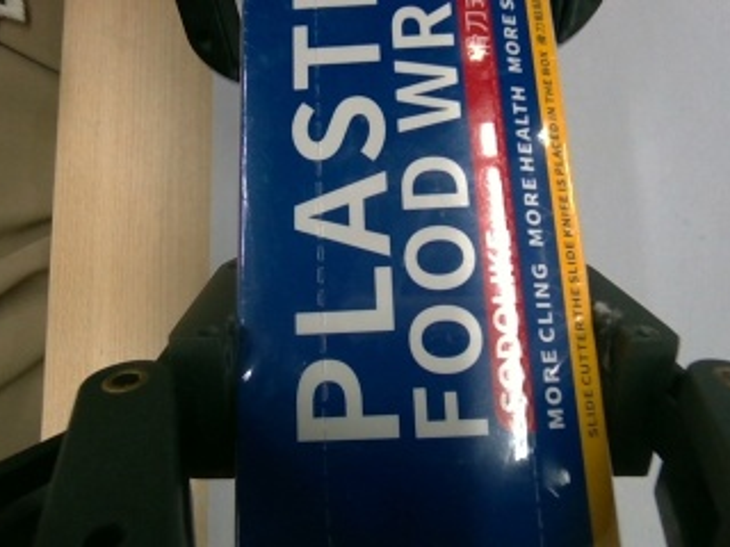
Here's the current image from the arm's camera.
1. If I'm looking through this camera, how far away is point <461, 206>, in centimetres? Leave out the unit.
7.8
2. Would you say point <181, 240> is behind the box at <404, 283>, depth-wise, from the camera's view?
Yes
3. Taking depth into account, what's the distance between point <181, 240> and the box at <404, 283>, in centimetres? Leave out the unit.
15.4
